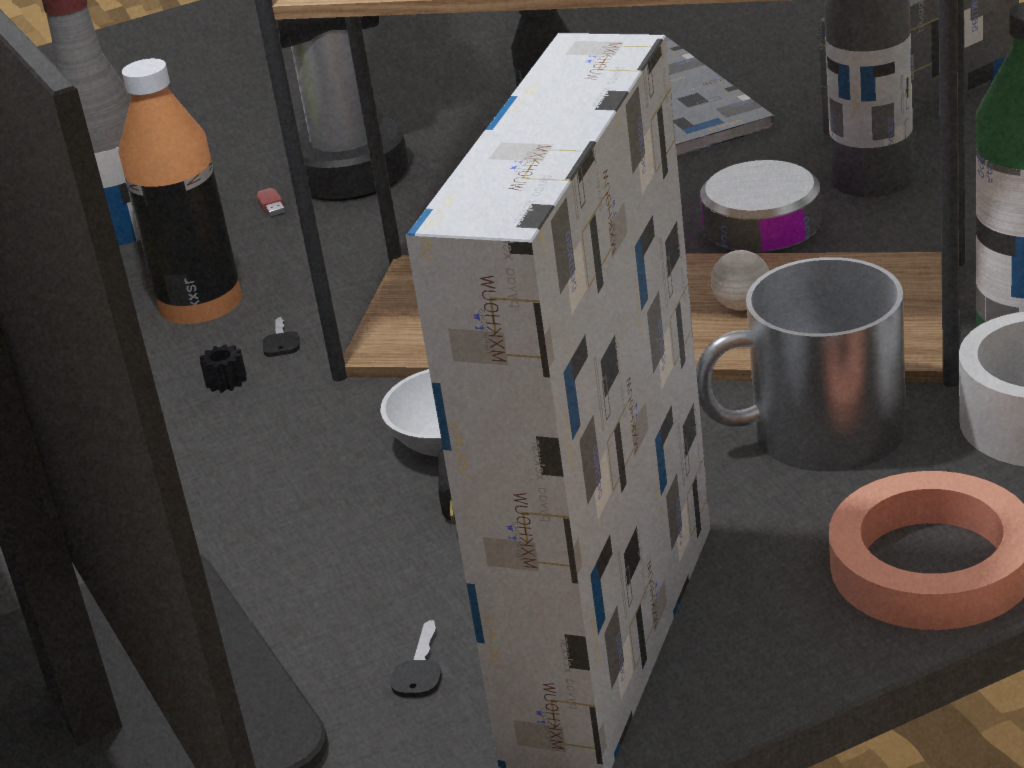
Question: How far is the box at (568, 393) from where the picture was taken? (in cm)
Answer: About 88 cm

Question: how far is the spot at (932, 525) from the spot at (572, 641) in real life
(in cm)
Answer: About 28 cm

Question: Is the camera more than 50 cm away from the mug at (820, 376)? Yes or no?
Answer: Yes

Question: Tell me the distance from the viewpoint to the key at (281, 341). (in cm)
Answer: About 138 cm

Question: Work out how far the USB stick at (270, 201) is from the camera's viewpoint. (in cm)
Answer: About 156 cm

Question: Is the spot at (99, 90) farther from the camera than the spot at (219, 167)? Yes or no?
Answer: No

Question: What's farther from the viewpoint: the spot at (932, 525) or the spot at (572, 641)?
Answer: The spot at (932, 525)

